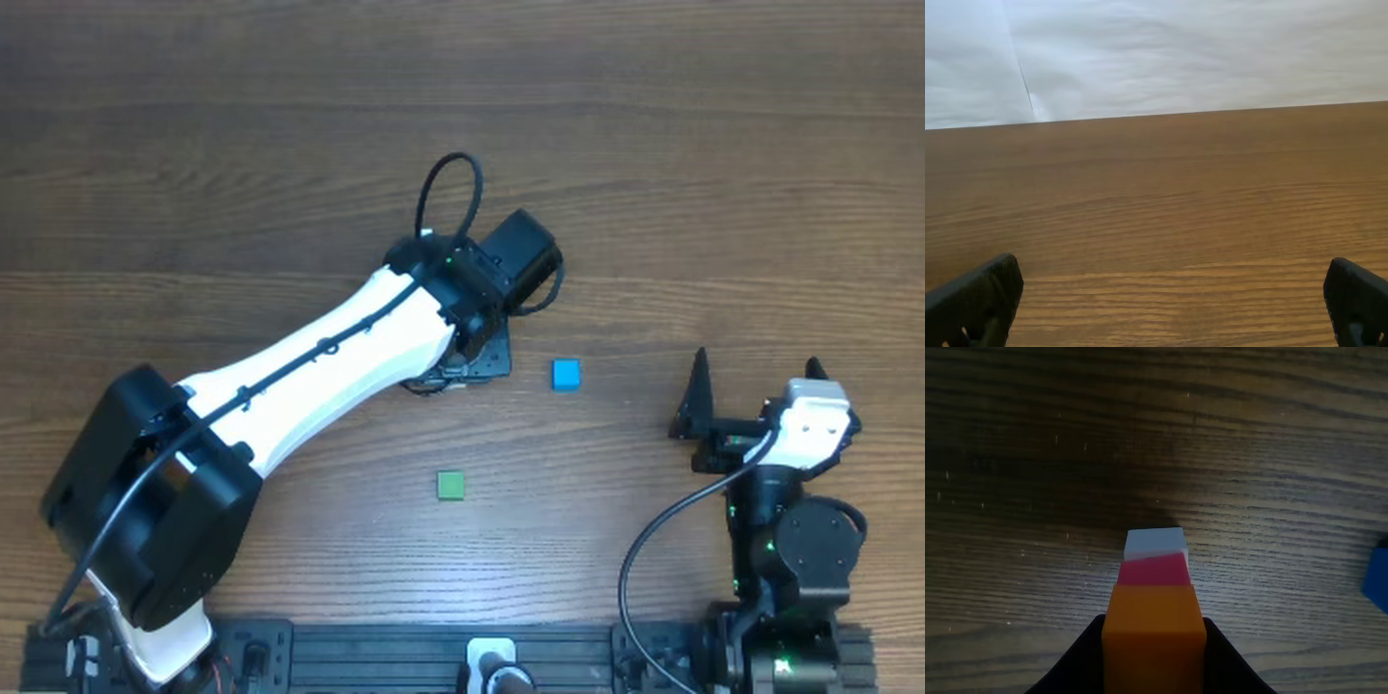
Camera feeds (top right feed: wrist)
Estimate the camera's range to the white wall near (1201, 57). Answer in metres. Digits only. 0.58
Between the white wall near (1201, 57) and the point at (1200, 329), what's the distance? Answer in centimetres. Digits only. 47
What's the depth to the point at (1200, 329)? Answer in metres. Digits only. 0.25
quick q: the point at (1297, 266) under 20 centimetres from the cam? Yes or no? no
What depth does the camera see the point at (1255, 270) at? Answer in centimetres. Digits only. 30
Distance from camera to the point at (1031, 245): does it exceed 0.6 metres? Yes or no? no
